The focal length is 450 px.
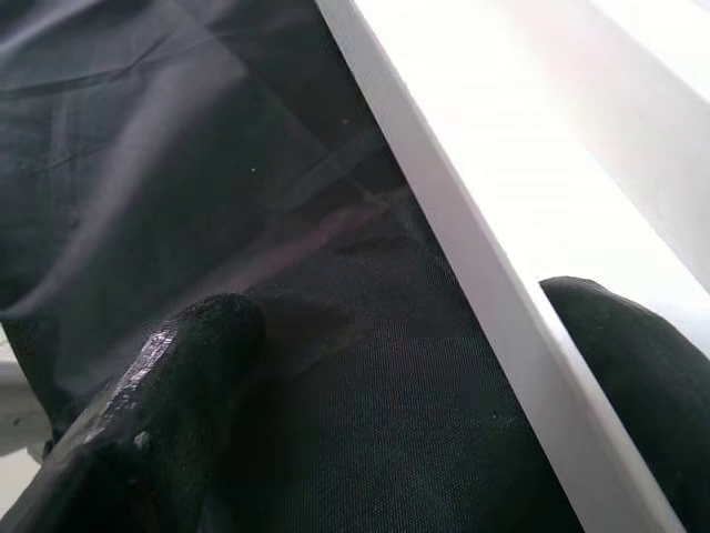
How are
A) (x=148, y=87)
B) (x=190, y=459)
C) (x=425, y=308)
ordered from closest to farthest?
(x=190, y=459) → (x=425, y=308) → (x=148, y=87)

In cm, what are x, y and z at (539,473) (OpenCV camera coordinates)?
(3.3, 3.9, 8.2)

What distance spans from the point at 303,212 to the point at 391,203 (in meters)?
0.024

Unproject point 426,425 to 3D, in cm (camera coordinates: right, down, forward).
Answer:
(1.4, 3.3, 9.0)

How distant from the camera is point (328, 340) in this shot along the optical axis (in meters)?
0.102

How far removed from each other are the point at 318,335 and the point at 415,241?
0.110ft

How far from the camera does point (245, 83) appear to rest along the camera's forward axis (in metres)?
0.139

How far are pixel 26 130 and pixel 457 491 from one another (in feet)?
0.553

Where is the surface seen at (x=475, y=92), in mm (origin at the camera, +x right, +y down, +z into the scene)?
(35, -51, 133)

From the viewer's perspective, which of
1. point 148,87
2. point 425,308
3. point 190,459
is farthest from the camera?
point 148,87

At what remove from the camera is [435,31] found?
5.49 inches

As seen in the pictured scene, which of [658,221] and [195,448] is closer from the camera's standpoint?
[195,448]

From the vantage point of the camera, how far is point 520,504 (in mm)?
80

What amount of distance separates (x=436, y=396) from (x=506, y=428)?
1.4cm

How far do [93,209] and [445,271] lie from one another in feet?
0.337

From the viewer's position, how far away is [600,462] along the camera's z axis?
66 mm

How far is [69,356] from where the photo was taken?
114 mm

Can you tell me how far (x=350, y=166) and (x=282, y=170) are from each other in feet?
0.064

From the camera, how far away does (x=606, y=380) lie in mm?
69

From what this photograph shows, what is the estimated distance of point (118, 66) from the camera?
155 mm

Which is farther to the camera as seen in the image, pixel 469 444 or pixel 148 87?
pixel 148 87

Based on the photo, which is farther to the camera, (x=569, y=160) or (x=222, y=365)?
(x=569, y=160)

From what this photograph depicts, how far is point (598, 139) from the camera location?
127 mm
